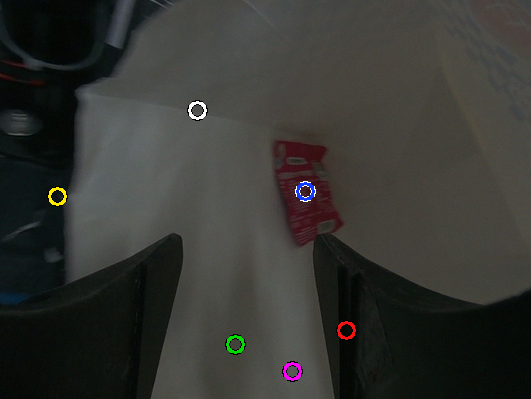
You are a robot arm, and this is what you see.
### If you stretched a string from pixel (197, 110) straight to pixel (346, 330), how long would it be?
approximately 25.7 cm

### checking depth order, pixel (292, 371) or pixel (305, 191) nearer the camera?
pixel (292, 371)

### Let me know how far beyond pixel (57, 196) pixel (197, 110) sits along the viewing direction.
approximately 8.6 cm

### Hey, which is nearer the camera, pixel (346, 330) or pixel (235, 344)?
pixel (346, 330)

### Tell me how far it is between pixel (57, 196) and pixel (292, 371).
approximately 22.5 cm

